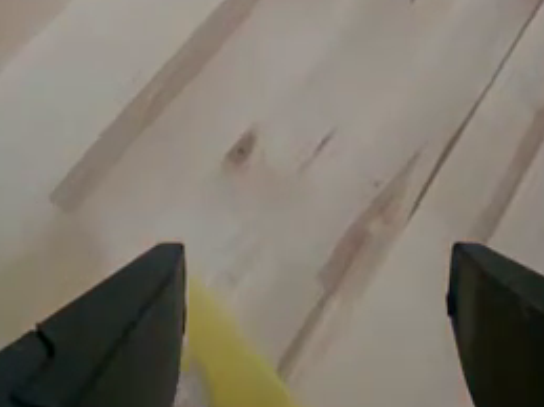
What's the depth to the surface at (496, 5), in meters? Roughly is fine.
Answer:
Roughly 0.36 m from the viewpoint.
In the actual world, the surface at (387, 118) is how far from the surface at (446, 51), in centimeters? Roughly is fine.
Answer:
About 5 cm.
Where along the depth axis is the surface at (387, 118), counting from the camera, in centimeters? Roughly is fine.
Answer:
About 33 cm.
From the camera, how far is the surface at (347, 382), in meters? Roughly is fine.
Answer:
0.30 m.
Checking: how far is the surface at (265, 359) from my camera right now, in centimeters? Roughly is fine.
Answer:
It's about 29 cm away.
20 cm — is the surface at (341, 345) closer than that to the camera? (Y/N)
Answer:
N
